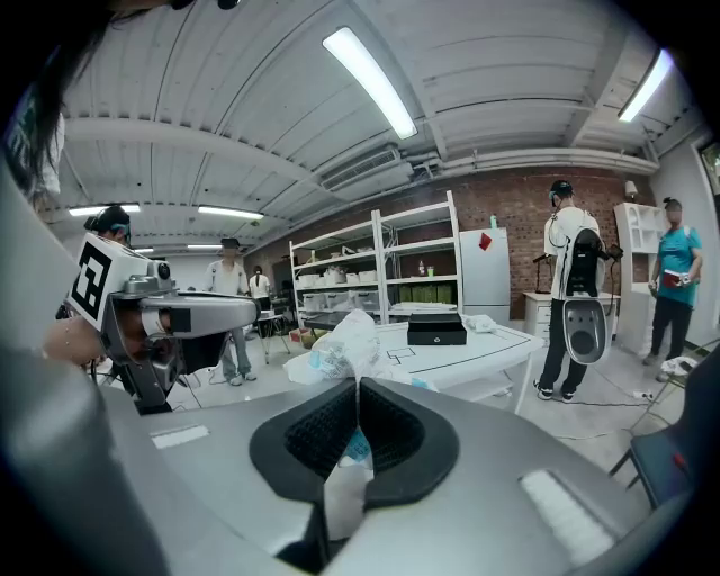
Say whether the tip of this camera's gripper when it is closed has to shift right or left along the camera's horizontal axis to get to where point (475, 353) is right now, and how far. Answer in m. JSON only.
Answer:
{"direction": "right", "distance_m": 0.423}

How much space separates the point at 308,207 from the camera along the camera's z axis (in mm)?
3786

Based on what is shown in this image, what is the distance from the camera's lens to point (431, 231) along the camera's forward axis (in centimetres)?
249.8

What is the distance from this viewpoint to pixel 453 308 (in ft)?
6.363

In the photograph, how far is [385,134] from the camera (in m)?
1.628

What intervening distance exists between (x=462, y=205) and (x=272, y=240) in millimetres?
4909

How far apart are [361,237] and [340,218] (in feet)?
2.477

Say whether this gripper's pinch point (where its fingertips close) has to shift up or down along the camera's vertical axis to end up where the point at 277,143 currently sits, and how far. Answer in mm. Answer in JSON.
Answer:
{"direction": "up", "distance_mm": 1974}

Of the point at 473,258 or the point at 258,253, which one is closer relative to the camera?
the point at 473,258

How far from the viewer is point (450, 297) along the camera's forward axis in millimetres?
2078

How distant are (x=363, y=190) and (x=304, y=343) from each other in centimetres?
284.8

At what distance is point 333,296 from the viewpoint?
9.176ft

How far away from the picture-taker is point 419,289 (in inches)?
91.95

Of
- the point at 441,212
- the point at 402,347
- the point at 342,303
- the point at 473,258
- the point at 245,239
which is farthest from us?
the point at 245,239

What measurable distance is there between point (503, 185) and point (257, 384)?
14.138ft

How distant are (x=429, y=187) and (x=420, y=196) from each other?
21.1cm

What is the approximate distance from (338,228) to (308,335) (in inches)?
90.03

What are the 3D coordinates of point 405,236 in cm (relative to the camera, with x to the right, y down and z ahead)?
(77.8, -94.3, 274.4)

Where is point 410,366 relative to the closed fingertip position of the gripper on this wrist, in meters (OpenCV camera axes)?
(0.173, 0.188, 0.414)

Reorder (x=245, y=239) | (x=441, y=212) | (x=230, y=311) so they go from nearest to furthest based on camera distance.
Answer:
1. (x=230, y=311)
2. (x=441, y=212)
3. (x=245, y=239)

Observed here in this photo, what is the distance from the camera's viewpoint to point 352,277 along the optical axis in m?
2.670

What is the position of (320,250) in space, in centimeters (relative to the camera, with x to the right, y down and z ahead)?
(-93.0, -99.7, 389.3)

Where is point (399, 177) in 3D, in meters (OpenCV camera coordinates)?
(0.631, -1.804, 2.325)

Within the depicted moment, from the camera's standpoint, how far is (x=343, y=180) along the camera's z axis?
2.398m

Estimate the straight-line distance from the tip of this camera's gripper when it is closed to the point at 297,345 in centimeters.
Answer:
319.2

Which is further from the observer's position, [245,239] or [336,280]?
[245,239]

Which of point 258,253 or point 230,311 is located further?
point 258,253
